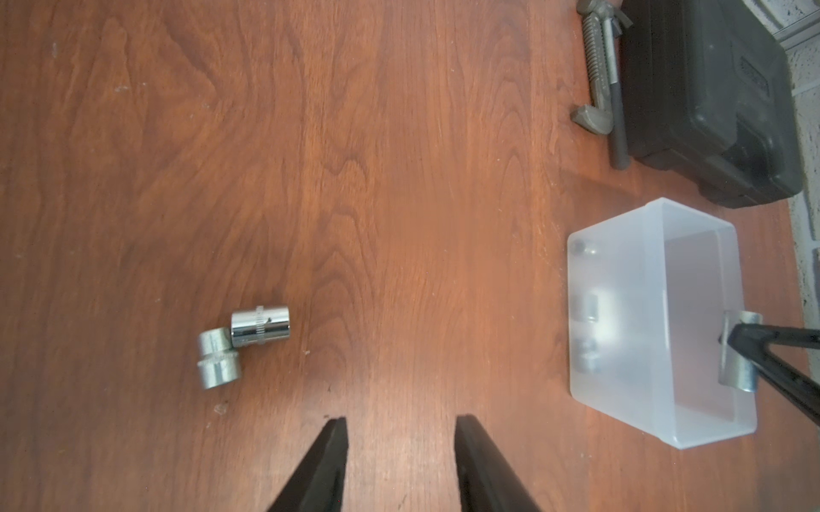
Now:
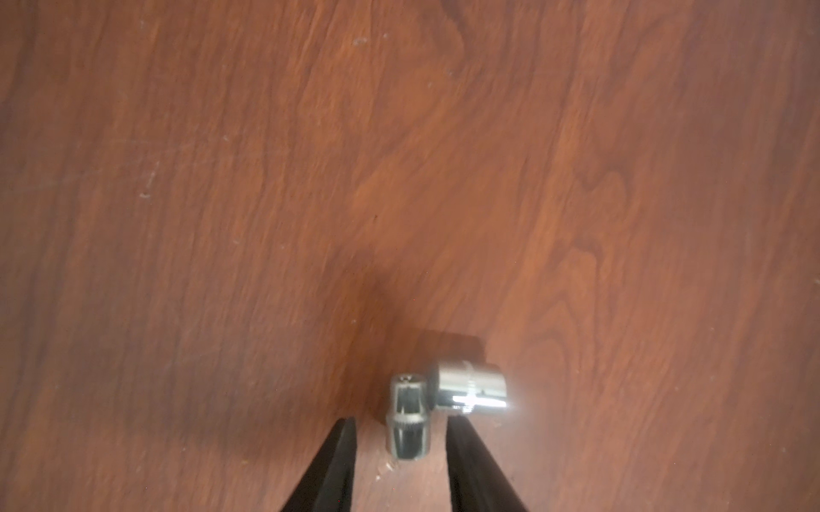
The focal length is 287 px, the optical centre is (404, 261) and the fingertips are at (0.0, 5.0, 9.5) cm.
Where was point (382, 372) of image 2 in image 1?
[194, 335]
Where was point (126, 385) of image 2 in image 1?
out of view
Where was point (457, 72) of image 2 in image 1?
[213, 106]
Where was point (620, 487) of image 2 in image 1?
[414, 372]
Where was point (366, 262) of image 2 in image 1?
[161, 251]
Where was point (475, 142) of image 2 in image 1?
[239, 152]
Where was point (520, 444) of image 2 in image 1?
[330, 363]
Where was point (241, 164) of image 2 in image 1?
[14, 191]
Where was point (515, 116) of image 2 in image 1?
[267, 131]
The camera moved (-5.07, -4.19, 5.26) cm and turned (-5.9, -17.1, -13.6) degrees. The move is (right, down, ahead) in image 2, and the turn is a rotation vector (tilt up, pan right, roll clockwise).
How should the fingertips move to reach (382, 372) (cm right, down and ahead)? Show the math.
Match in image 1: (194, 335)
Lens distortion: small
Without the rotation = (194, 335) rotated by (5.9, 17.1, 13.6) degrees = (300, 262)
Disparity in y = 262 - 372 = -110 px
Pixels from centre = 262 - 261 = 1 px
Depth = (focal length * move down - pixels from centre * move ahead) / disparity = (287 * (-4.19) - 1 * 5.26) / (-110) = (-1202.53 - 5.26) / (-110) = -1207.79 / (-110) = 11.0 cm
Right of the camera: about -0.9 cm
Down from the camera: about 4.0 cm
Offset = (right, down, depth) - fingertips = (-0.9, 4.0, 11.0) - (0.0, 5.0, 9.5) = (-0.9, -1.0, 1.5) cm
Between the fingers? no
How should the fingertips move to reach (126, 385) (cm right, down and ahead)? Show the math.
Match in image 1: out of view, so can't triangulate
Depth by eye: about 9.9 cm
Right of the camera: about -9.7 cm
Down from the camera: about 4.0 cm
Offset = (right, down, depth) - fingertips = (-9.7, 4.0, 9.9) - (0.0, 5.0, 9.5) = (-9.7, -1.0, 0.4) cm
Between the fingers? no
